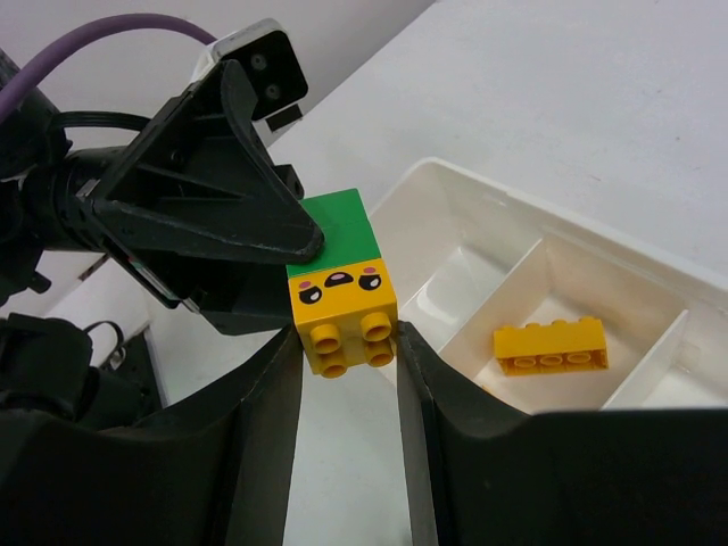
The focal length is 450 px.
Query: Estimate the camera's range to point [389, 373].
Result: Maybe 34.5 centimeters.
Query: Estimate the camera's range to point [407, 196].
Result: Maybe 32.9 centimeters.
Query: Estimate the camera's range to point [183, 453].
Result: Maybe 5.2 centimeters.
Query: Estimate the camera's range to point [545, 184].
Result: Maybe 37.8 centimeters.
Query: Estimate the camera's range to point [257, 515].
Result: Maybe 8.5 centimeters.
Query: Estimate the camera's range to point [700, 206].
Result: Maybe 30.9 centimeters.
